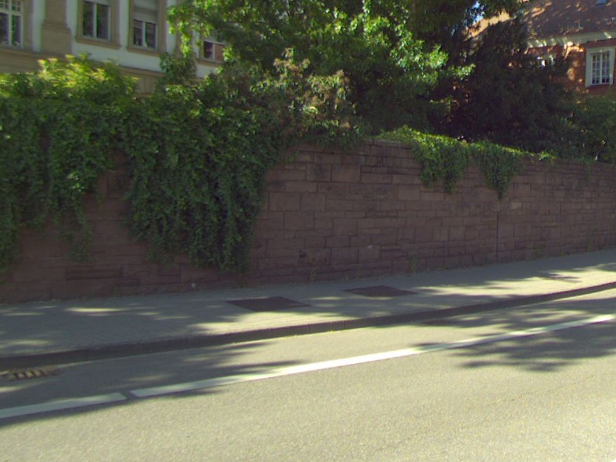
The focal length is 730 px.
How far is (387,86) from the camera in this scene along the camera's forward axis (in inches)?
668

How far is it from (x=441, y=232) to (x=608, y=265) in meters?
4.09

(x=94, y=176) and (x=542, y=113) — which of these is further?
(x=542, y=113)

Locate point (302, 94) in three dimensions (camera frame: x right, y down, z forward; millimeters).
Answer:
(-66, -2188, 12440)

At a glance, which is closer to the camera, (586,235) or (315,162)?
(315,162)

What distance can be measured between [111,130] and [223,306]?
9.05 ft

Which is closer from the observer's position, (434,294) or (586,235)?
(434,294)

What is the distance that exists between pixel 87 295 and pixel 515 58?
45.7 ft

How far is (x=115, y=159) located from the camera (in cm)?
1070

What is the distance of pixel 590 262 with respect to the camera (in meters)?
15.6

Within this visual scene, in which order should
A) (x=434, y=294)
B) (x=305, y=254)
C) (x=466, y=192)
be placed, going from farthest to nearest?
(x=466, y=192), (x=305, y=254), (x=434, y=294)

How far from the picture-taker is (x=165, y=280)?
439 inches

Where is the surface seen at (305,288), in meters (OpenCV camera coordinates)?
(-0.01, 0.85, 11.47)

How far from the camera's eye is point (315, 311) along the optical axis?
381 inches

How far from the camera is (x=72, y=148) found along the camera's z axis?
1030cm

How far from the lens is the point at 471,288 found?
11830 millimetres

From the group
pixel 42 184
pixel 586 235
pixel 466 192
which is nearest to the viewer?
pixel 42 184

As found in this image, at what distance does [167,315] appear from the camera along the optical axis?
934 centimetres

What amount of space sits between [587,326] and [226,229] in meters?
5.39

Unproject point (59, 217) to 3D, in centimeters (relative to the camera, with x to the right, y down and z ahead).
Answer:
(-316, -18, 1038)

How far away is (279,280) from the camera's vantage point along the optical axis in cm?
1206

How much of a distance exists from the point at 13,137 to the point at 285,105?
3878 mm

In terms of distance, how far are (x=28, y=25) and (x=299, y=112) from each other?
73.5 ft
